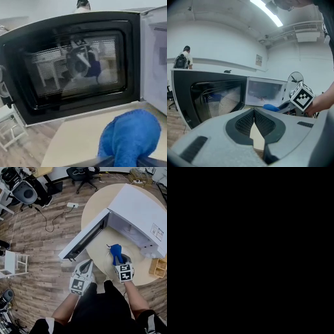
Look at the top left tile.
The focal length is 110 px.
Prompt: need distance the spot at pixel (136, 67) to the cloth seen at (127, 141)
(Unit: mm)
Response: Estimated: 213 millimeters.

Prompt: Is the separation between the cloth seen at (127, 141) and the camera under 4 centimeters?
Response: nope

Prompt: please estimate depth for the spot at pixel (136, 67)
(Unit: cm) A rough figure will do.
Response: I'd say 25 centimeters.

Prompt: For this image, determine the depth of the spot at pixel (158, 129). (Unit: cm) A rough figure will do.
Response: It's about 9 centimeters away.

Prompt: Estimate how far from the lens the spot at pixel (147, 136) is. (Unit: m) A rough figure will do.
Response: Roughly 0.08 meters.

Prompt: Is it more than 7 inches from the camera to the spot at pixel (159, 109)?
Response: yep

